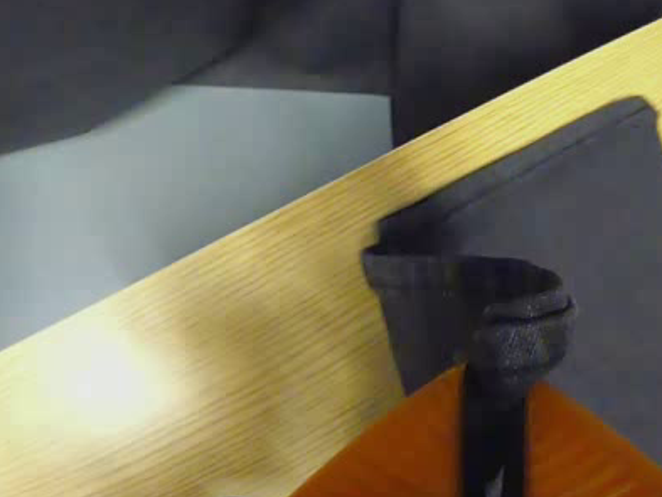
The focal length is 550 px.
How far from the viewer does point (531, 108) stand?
0.992ft

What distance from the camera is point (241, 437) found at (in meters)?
0.27

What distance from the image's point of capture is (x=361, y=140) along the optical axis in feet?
3.74

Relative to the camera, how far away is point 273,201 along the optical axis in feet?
3.64

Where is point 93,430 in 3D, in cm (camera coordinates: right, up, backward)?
(-13.7, -11.6, -26.3)

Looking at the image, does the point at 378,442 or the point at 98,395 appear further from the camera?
the point at 98,395

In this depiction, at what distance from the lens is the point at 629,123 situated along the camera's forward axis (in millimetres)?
307

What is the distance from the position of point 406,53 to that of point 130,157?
0.61m

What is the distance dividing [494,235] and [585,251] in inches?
2.43

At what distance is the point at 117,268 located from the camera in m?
1.06

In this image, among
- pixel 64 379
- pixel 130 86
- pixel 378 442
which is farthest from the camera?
pixel 130 86

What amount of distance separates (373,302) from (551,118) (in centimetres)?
16.8

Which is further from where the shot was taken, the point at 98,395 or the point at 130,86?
the point at 130,86

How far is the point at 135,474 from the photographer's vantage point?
0.863 feet

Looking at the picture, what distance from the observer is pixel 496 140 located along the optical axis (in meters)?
0.30

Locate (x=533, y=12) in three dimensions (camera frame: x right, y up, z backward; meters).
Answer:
(0.274, 0.379, -0.654)

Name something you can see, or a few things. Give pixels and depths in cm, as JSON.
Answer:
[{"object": "wooden table", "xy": [209, 378], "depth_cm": 27.2}]

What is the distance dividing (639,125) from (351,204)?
0.674 ft
